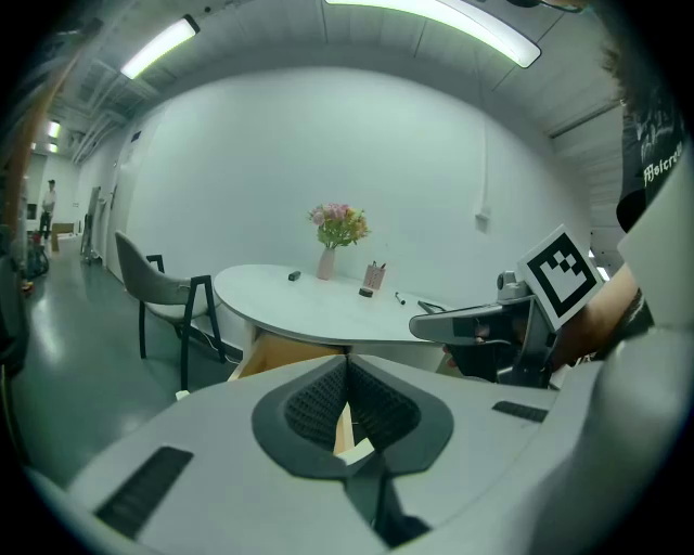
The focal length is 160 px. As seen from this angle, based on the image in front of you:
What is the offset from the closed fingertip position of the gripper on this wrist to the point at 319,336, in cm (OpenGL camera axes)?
(-5.1, -4.7, -14.3)

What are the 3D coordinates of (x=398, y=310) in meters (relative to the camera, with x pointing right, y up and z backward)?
(0.166, -0.114, -0.503)

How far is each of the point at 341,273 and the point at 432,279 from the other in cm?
51.2

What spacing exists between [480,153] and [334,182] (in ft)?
3.27

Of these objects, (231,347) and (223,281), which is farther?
(231,347)

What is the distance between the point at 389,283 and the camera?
87.0 cm

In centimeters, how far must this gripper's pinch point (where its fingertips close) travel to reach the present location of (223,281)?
39.3

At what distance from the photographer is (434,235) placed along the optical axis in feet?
2.72

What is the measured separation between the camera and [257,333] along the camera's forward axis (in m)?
0.40

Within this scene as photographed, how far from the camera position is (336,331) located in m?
0.28

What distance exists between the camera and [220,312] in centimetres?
91.1

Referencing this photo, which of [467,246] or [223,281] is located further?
[467,246]

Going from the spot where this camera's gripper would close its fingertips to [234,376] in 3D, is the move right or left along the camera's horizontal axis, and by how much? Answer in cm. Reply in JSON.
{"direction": "left", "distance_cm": 22.0}

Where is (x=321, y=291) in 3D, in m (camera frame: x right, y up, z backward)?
(-0.077, -0.051, -0.505)

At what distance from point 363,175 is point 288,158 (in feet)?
1.47

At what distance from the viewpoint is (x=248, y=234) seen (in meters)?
0.88

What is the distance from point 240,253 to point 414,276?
1.03 meters

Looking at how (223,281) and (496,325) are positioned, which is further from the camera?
(223,281)

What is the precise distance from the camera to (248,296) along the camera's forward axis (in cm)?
31.5

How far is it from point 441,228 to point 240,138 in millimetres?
1414

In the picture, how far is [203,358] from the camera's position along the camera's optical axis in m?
0.86

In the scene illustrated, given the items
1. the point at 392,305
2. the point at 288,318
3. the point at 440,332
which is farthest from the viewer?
the point at 392,305

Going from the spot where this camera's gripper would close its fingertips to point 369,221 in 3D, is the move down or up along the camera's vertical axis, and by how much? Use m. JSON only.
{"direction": "up", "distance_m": 0.333}

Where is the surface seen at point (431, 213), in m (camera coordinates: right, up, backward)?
(0.466, 0.341, -0.815)

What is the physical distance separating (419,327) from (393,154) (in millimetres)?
967

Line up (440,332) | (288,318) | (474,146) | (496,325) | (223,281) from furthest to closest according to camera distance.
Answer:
1. (474,146)
2. (223,281)
3. (288,318)
4. (440,332)
5. (496,325)

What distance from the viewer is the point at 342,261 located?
86.0 centimetres
